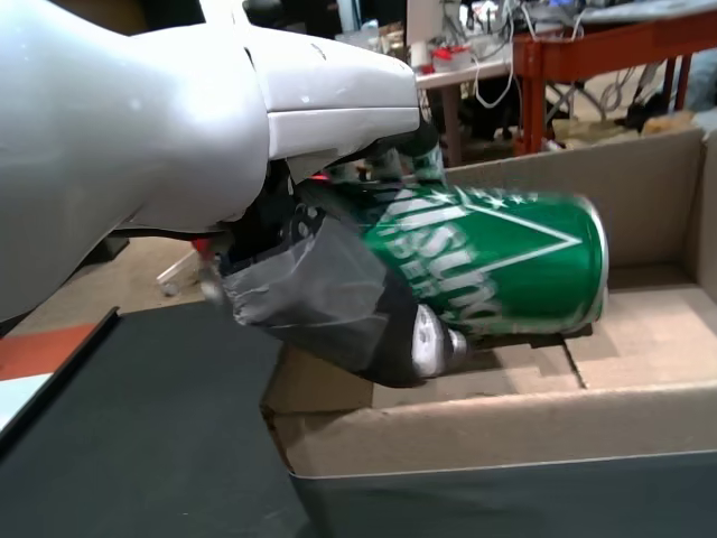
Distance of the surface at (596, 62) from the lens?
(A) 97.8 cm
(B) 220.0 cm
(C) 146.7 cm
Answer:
A
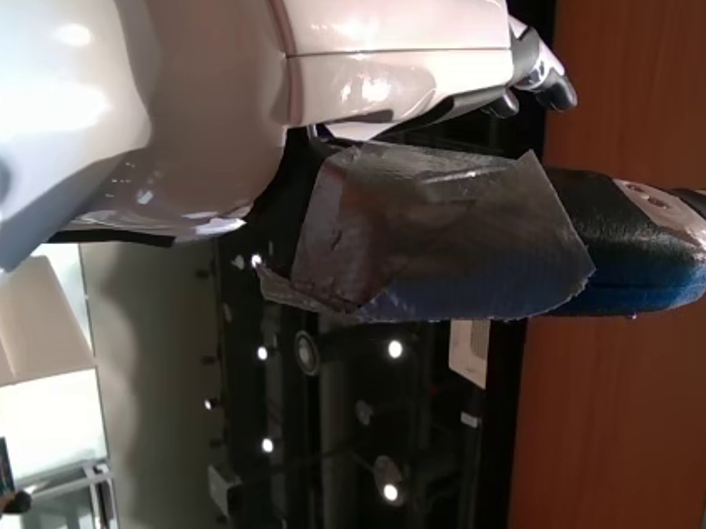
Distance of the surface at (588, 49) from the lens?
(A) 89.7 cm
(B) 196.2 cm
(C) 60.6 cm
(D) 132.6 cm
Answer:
C
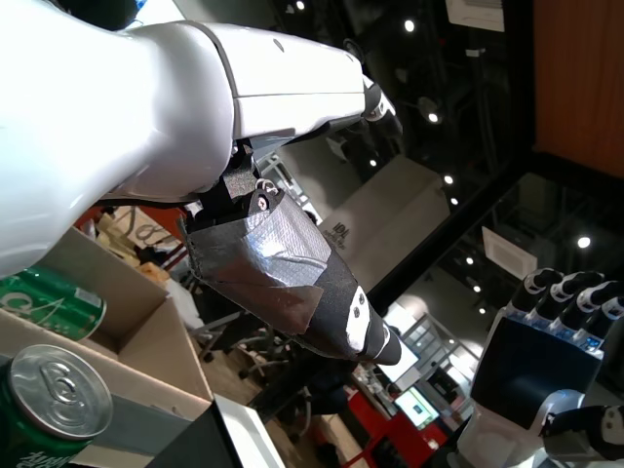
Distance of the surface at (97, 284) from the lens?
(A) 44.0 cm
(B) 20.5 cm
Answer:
A
